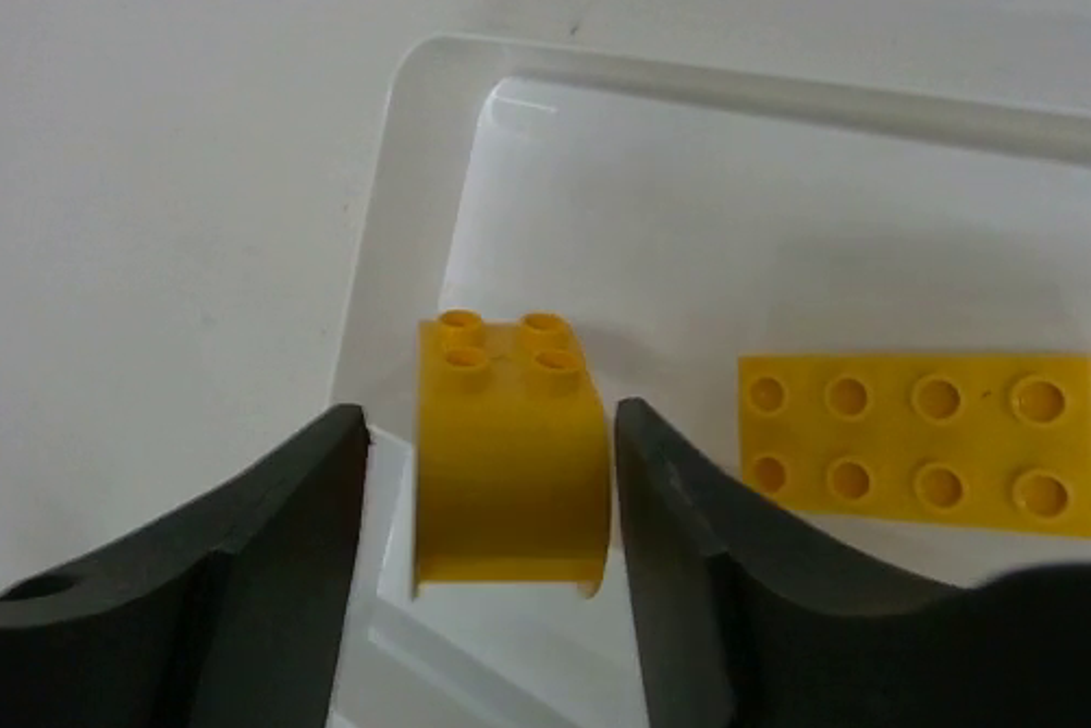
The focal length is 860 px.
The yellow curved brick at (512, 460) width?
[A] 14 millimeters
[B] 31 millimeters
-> [B] 31 millimeters
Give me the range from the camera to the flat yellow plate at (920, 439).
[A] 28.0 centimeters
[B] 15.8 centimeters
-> [B] 15.8 centimeters
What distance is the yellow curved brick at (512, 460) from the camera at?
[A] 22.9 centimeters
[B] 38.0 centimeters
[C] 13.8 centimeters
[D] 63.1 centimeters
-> [C] 13.8 centimeters
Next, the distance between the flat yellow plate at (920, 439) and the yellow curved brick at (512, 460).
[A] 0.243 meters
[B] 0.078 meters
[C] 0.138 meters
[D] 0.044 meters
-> [B] 0.078 meters
